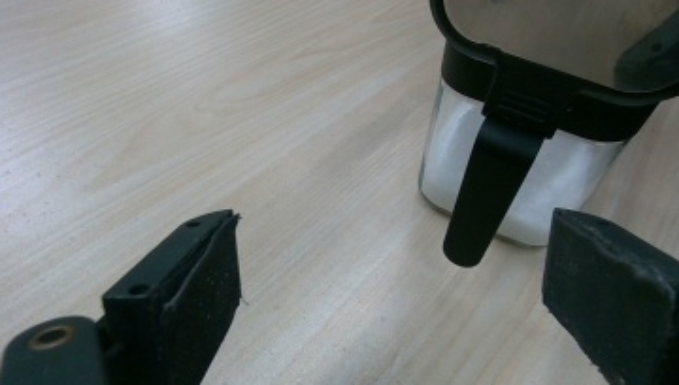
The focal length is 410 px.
<question>camera to point (57, 55) distance pls
Give it in mm.</question>
<answer>286 mm.</answer>
<question>Does point (300, 19) or point (579, 223) sit farther from the camera?</question>
<answer>Point (300, 19).</answer>
<question>How much is the distance from point (429, 265) to point (579, 223)? Give it in mm.</question>
<answer>95 mm.</answer>
<question>What depth does the camera see point (429, 265) at? Give it in mm.</question>
<answer>177 mm.</answer>
